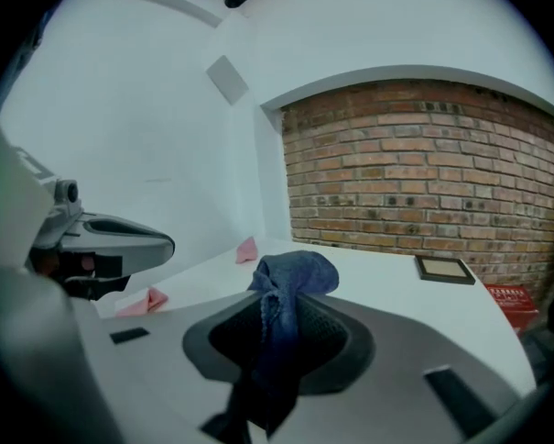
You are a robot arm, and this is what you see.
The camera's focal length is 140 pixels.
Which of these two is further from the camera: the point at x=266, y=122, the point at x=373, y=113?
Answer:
My answer is the point at x=266, y=122.
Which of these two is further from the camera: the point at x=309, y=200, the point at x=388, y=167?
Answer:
My answer is the point at x=309, y=200.
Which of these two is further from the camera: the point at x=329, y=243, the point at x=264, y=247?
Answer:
My answer is the point at x=329, y=243.
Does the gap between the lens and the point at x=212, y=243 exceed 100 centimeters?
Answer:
No
